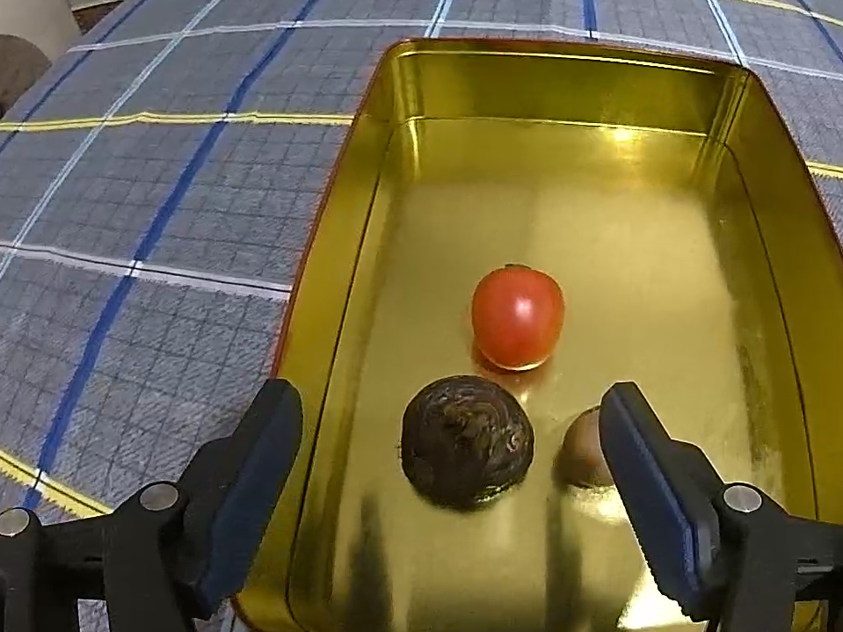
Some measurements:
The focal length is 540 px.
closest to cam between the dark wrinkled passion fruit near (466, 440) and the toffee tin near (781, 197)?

dark wrinkled passion fruit

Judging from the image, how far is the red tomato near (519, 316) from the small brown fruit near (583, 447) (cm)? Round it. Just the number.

5

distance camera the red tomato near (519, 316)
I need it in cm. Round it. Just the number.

17

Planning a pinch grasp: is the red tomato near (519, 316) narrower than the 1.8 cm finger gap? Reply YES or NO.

NO

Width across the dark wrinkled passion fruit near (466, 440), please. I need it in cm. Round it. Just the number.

4

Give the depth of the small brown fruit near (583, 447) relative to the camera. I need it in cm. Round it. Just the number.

15

